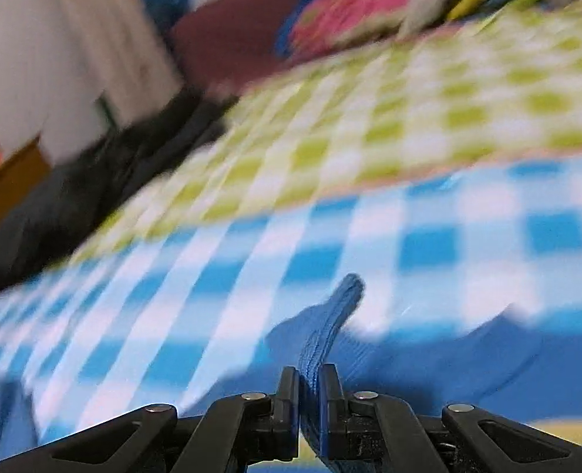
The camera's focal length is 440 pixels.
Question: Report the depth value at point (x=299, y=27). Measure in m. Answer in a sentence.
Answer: Point (x=299, y=27) sits 1.682 metres from the camera.

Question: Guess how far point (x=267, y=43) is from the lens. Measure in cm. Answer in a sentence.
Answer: Point (x=267, y=43) has a depth from the camera of 195.2 centimetres.

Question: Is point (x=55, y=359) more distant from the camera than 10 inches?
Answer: Yes

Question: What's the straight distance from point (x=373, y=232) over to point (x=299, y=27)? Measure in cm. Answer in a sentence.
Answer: The straight-line distance between point (x=373, y=232) and point (x=299, y=27) is 154.0 centimetres.

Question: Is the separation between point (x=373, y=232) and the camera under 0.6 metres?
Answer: Yes

